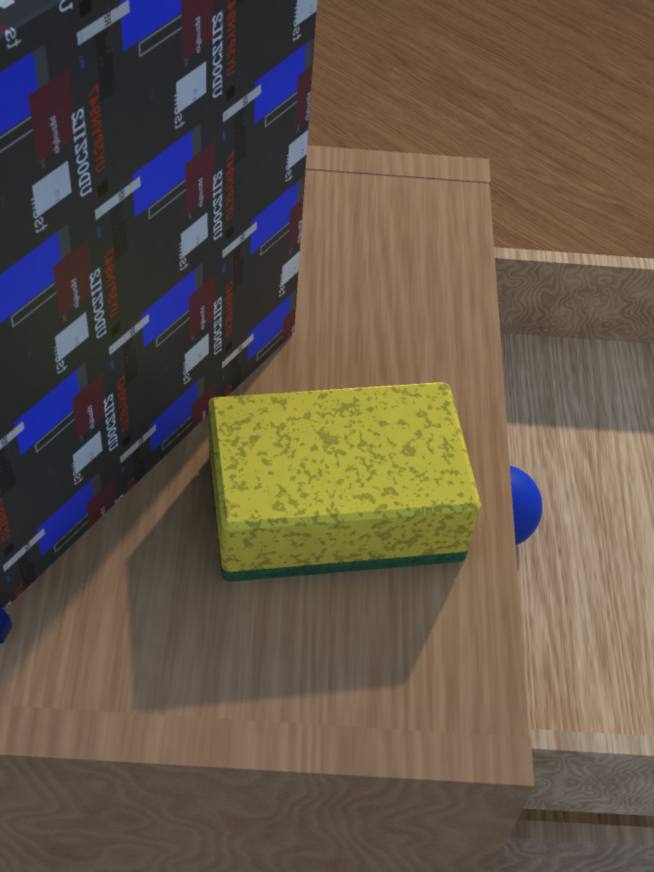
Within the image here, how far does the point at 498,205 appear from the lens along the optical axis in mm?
2742

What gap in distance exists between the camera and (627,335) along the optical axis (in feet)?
2.224

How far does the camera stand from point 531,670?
0.554 m

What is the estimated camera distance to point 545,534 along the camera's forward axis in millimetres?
600

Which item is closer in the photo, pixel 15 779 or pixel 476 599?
pixel 15 779

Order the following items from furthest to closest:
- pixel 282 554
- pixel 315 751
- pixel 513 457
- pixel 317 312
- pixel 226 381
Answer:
pixel 513 457, pixel 317 312, pixel 226 381, pixel 282 554, pixel 315 751

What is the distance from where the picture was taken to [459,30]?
3139 mm

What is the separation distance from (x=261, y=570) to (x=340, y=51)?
2.763 meters

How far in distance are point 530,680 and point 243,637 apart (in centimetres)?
15.6

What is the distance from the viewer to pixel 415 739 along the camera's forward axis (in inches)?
17.19

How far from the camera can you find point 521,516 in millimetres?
566

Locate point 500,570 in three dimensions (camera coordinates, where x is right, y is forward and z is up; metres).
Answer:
(0.066, 0.483, -0.052)

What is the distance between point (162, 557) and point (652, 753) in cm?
20.0

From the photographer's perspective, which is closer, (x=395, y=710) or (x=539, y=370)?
(x=395, y=710)

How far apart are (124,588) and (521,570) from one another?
204 mm

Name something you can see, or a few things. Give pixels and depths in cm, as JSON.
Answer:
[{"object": "sponge", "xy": [340, 481], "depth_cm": 45.7}]

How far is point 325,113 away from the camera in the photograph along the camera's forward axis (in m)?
2.899

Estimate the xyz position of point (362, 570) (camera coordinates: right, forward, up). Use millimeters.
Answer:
(13, 478, -51)
